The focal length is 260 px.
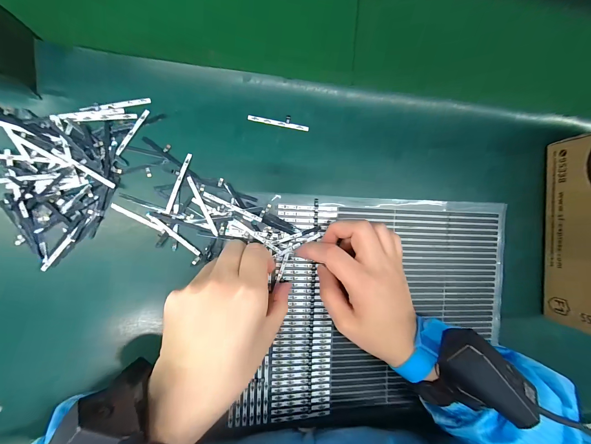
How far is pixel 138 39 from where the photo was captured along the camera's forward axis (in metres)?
0.348

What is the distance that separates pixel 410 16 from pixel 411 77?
130mm

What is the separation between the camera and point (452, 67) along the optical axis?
551 mm

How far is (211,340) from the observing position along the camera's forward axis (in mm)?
173

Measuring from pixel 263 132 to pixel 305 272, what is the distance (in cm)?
14.6

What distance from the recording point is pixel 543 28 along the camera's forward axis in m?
0.413

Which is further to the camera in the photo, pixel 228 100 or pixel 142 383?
pixel 228 100

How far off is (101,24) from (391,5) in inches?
24.50

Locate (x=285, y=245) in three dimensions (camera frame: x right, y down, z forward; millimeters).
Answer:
(-10, 23, 255)

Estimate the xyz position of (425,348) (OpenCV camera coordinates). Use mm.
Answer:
(110, 107, 217)

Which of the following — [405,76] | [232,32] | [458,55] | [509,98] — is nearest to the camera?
[232,32]

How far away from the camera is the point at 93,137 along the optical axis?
0.231 metres

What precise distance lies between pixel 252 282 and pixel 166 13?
0.407 metres

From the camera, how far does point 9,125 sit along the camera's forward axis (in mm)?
220

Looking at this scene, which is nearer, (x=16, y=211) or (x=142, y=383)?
(x=142, y=383)

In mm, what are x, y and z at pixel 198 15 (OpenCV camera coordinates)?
(-144, -307, 383)

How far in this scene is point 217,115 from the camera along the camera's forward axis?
24.5 cm

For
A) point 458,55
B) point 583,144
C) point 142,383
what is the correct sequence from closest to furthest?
point 142,383 < point 583,144 < point 458,55

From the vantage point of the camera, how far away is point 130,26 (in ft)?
1.104

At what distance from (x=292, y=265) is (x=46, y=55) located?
11.05 inches

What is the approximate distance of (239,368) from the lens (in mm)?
181

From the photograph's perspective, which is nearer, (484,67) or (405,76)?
(484,67)

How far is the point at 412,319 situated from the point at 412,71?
62.4cm
